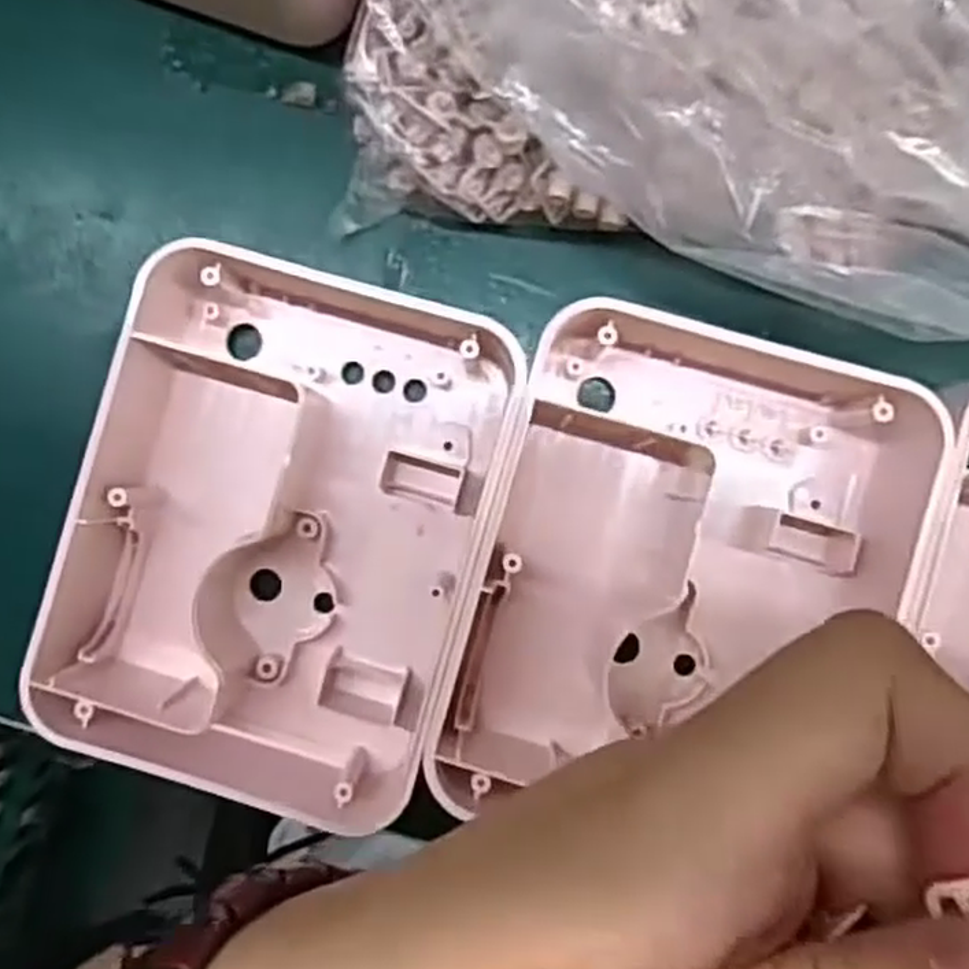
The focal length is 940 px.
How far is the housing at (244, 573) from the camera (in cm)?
24.5
